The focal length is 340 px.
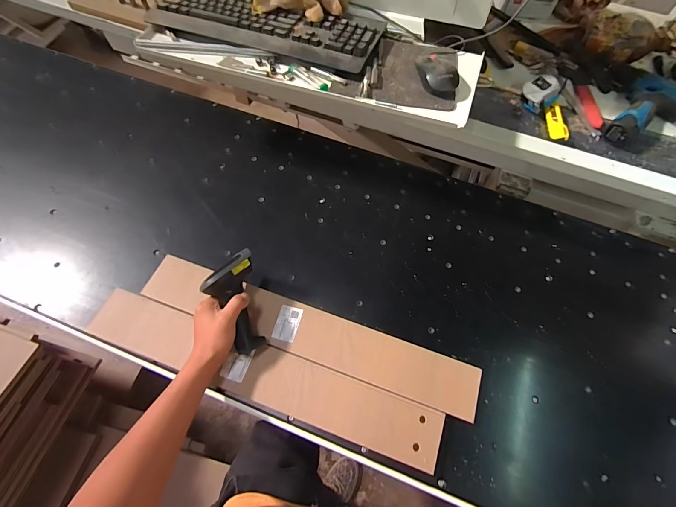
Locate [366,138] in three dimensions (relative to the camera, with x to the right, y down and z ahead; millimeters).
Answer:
(109, -418, 1208)

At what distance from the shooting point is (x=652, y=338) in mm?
615

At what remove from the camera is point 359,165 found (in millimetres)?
794

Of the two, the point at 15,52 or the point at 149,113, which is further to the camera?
the point at 15,52

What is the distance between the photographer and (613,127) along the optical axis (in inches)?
24.68

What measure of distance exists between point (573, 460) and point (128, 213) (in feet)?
3.135

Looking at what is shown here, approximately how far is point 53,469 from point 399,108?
1.413m

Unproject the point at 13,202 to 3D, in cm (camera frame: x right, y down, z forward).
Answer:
(-68.3, -11.0, 76.5)

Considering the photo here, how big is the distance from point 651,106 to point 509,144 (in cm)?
28.9

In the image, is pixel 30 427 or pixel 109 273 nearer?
pixel 109 273

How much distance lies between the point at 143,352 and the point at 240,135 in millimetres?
518

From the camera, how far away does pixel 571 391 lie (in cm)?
57.5

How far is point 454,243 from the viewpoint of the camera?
0.703 meters

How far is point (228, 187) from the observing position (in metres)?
0.778

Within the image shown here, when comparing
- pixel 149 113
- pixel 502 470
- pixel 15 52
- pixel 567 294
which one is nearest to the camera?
pixel 502 470

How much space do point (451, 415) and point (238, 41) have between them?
0.752 metres

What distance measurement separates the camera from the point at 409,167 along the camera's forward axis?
0.789 metres

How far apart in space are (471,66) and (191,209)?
63.8 cm

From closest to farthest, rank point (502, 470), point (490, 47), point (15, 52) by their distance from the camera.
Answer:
point (502, 470), point (490, 47), point (15, 52)

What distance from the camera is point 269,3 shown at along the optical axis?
0.633 m

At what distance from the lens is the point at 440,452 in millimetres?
542

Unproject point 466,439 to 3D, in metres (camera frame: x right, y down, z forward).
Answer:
(0.208, 0.296, 0.547)

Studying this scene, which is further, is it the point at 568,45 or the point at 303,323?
the point at 568,45
